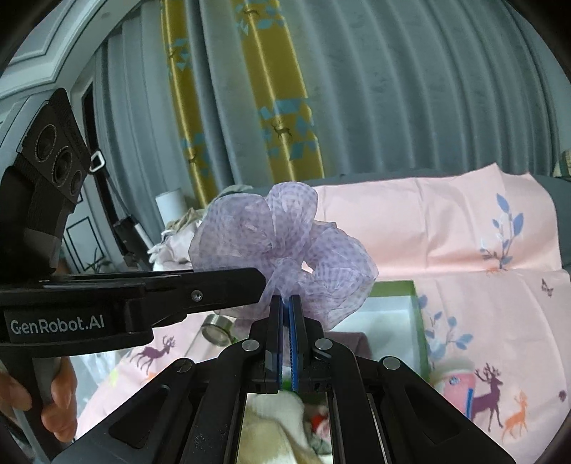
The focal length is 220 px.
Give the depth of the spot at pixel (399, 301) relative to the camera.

about 13.5 in

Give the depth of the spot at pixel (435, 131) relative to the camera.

about 25.9 in

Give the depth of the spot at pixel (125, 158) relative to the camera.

about 47.5 in

